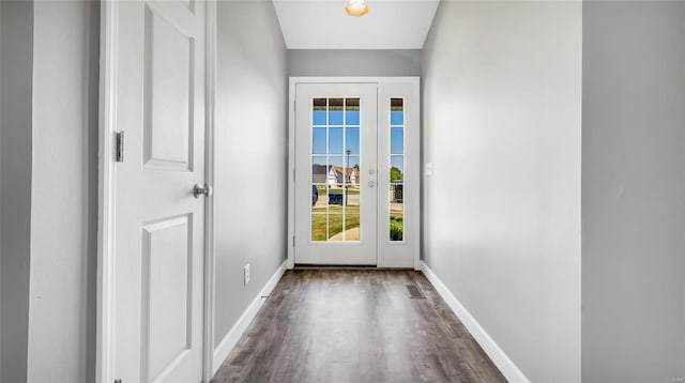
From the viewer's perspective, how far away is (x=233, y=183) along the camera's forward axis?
201 centimetres

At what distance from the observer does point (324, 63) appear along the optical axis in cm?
380

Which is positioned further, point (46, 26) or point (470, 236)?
point (470, 236)

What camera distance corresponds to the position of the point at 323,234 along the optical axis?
385cm

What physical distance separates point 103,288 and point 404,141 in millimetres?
3179

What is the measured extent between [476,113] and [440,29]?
1281 mm

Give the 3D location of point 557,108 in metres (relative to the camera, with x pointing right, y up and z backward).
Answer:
(0.73, 0.28, -1.24)

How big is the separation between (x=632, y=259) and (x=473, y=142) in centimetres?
114

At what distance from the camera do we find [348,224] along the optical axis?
12.6 ft

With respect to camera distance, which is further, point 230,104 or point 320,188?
point 320,188

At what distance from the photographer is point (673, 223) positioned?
110 cm

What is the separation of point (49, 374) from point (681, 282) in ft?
5.57

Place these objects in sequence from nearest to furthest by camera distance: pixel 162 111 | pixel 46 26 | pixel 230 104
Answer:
pixel 46 26, pixel 162 111, pixel 230 104

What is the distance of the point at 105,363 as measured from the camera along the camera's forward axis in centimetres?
97

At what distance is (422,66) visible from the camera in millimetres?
3723

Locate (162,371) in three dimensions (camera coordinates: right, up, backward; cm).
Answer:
(-64, -64, -129)

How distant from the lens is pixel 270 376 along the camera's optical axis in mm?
1656

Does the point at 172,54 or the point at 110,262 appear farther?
the point at 172,54

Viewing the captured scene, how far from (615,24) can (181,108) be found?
1511mm

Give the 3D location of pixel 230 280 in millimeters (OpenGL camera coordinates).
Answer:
(-599, -479, -1954)

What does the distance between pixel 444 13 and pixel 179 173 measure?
2.44 meters

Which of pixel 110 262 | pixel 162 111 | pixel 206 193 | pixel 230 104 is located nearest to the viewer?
pixel 110 262

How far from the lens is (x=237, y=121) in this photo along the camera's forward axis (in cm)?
208
